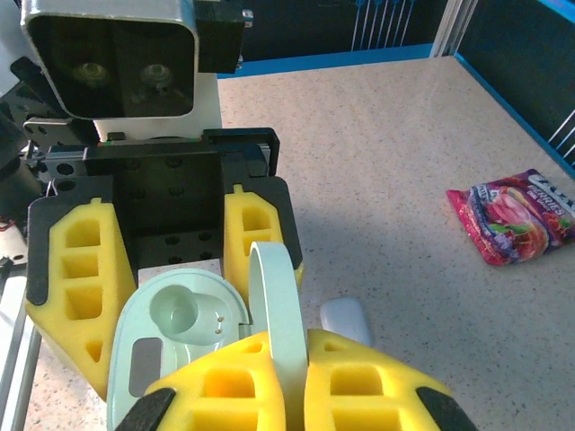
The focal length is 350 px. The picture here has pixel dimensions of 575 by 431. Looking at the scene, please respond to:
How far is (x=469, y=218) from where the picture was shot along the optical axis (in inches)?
17.24

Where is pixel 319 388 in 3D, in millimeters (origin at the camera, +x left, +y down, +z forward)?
(-5, 30, 63)

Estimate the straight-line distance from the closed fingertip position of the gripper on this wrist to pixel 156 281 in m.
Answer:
0.049

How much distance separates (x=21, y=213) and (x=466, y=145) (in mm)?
624

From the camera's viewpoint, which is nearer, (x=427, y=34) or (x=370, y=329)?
(x=370, y=329)

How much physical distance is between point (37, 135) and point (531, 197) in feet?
1.679

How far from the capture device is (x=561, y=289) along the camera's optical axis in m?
0.400

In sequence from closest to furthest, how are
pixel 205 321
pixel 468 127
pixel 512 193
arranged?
pixel 205 321
pixel 512 193
pixel 468 127

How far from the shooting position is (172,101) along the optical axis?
0.384 feet

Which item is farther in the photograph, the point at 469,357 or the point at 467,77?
the point at 467,77

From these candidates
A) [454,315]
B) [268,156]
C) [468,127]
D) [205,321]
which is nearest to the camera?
[205,321]

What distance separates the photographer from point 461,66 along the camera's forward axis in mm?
693

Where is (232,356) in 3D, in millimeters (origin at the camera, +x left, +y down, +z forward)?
(12, 29, 75)

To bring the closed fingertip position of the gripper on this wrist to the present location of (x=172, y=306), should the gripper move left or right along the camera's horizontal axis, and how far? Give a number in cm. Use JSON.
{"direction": "left", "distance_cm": 3.8}

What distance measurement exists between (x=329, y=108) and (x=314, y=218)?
240 millimetres

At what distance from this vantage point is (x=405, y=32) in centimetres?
73.2

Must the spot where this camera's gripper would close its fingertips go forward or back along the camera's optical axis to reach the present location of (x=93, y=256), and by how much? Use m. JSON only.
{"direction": "forward", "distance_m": 0.021}

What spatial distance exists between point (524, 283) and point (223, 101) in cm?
51.6

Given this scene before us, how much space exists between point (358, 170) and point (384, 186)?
4.6cm

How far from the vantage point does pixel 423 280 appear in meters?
0.404

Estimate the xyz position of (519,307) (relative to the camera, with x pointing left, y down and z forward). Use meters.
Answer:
(-0.256, 0.098, 0.386)

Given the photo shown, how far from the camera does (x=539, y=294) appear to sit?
0.396 m

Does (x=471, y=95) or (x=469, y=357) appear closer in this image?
(x=469, y=357)

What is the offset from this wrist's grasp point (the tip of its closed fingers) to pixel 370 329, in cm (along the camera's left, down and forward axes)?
(-8.4, 8.2, 27.5)

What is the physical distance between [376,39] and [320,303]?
59.9cm

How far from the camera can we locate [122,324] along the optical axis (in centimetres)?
10.3

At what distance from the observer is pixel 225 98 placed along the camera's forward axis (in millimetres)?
610
